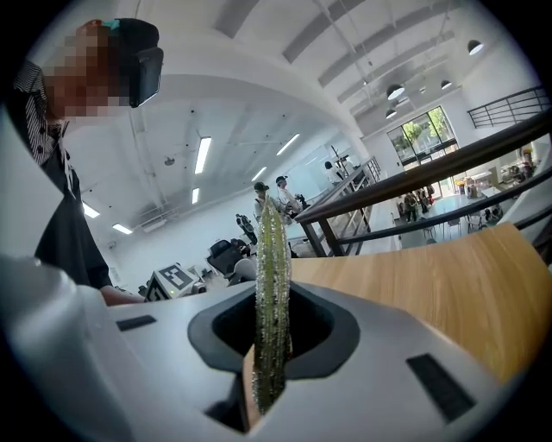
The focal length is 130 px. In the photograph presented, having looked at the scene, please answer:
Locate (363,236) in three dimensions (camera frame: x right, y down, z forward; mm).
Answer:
(479, 105, 627)

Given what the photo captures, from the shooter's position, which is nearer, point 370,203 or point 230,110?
point 370,203

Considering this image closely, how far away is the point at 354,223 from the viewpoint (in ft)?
4.928

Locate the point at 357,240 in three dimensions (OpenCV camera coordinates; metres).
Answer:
(0.462, 0.128, 0.658)

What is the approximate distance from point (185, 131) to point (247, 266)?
2.998m

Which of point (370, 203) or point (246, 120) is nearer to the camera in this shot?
point (370, 203)

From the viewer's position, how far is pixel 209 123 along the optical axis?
2.363 meters

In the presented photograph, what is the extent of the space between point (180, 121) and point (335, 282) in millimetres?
3295

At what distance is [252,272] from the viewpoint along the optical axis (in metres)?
1.315

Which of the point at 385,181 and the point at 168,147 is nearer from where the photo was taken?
the point at 385,181

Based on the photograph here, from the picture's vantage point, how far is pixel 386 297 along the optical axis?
0.951 ft

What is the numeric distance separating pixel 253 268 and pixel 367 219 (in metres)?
1.838

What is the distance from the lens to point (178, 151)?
253.4 centimetres

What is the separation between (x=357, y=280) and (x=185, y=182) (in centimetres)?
513.5

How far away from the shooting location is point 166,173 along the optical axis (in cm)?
285.6

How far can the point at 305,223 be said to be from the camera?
0.828m

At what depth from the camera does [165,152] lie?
2226mm

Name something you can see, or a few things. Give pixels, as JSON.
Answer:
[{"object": "cloth", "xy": [272, 285]}]
